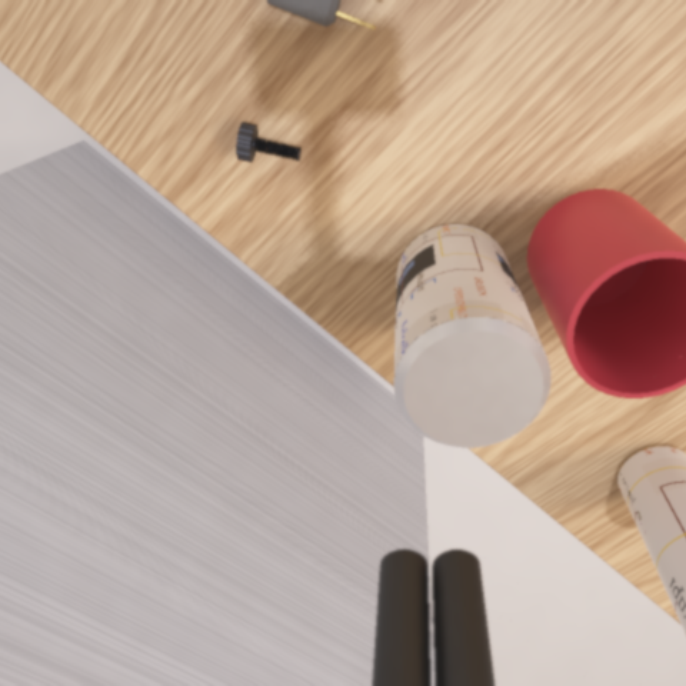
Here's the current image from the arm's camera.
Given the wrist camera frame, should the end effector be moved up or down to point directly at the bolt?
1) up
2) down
1
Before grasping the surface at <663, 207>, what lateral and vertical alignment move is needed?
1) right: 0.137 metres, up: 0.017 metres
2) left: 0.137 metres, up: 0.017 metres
1
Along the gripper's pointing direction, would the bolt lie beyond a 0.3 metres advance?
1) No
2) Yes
1
